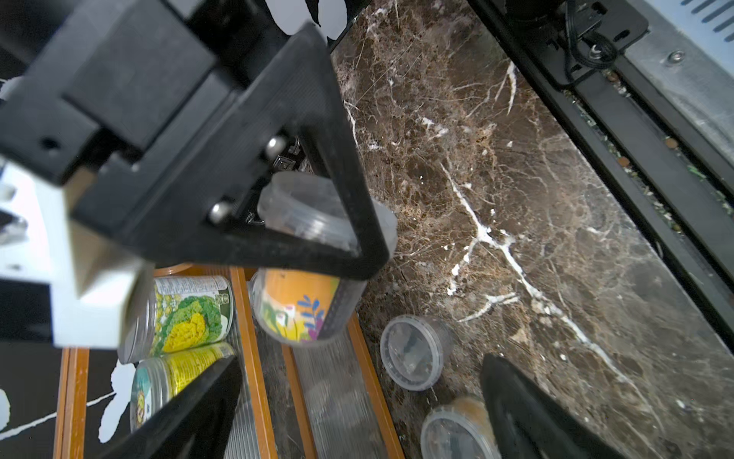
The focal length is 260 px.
**Question:** The can near 182,319, left or right of the fingertips, and how much, in centimeters? Round it. Reply in plain English.
**Answer:** It comes to 20 centimetres to the left.

**Question:** Determine if the end effector, advanced 30 centimetres along its pointing direction, would still be short of the can near 182,319. True or false?
**Answer:** false

